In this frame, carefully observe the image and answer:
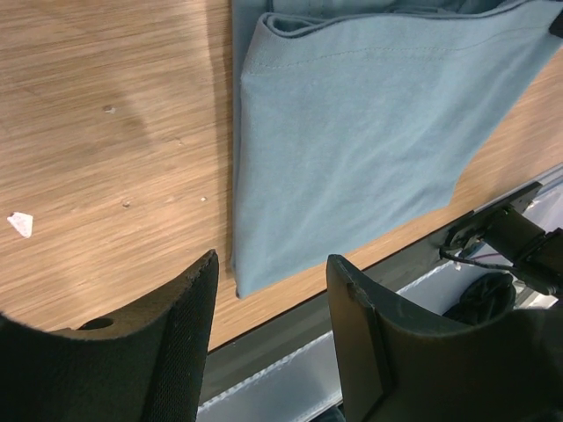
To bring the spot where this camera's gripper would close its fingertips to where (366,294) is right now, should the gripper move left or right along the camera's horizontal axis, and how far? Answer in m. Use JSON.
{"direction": "right", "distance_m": 0.026}

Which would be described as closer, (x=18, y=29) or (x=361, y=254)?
(x=18, y=29)

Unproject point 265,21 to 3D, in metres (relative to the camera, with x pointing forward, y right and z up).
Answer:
(0.138, -0.007, 0.077)

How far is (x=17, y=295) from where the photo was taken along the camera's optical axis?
0.188 metres

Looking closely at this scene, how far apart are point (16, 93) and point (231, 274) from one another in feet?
0.614

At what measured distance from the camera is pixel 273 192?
0.208 m

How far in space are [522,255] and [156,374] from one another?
1.732ft

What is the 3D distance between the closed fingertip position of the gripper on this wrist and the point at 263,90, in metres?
0.074

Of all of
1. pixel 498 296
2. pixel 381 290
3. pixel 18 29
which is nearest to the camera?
pixel 381 290

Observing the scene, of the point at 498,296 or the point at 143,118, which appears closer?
the point at 143,118

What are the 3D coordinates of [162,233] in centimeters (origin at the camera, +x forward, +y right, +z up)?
(21.3, -7.4, -1.3)

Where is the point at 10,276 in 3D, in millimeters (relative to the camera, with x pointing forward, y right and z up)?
(178, -142, -33)

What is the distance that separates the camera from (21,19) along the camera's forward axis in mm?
119

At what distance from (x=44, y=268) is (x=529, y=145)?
51.4 cm

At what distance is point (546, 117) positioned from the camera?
40.3cm

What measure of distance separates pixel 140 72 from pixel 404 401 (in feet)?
0.503

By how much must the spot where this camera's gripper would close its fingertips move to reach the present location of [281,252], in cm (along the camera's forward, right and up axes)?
(11.0, 0.3, -1.2)

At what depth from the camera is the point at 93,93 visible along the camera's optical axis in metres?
0.144

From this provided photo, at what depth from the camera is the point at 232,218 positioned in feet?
0.716

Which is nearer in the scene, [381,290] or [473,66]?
[381,290]

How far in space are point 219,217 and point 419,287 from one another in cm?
43.6

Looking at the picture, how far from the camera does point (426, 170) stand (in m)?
0.290

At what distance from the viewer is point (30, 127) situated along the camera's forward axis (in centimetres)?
14.0

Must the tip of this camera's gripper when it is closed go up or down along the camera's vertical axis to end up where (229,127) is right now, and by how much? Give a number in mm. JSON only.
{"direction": "up", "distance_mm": 65}

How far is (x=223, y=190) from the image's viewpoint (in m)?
0.216

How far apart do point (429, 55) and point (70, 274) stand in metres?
0.237

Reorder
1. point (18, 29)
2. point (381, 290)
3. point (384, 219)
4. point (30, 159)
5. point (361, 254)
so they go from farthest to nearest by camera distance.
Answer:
point (361, 254) > point (384, 219) > point (30, 159) > point (18, 29) > point (381, 290)
